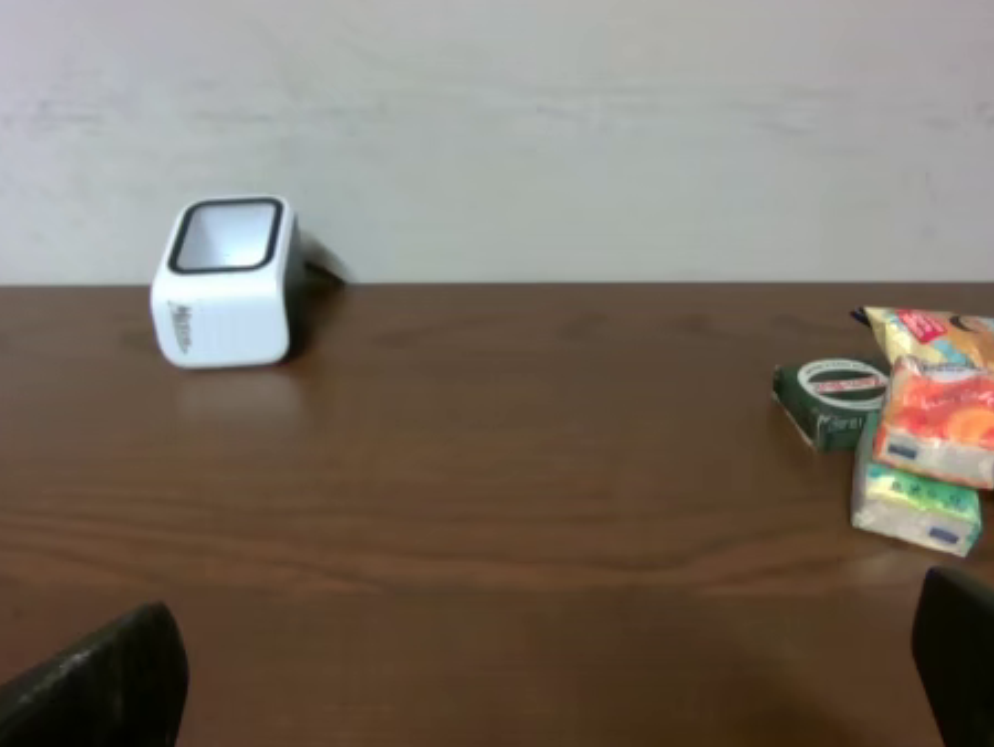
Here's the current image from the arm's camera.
> Estimate the straight-line distance from the gripper tips to the packet at [942, 434]. In centimeters, please. Number only.
30.1
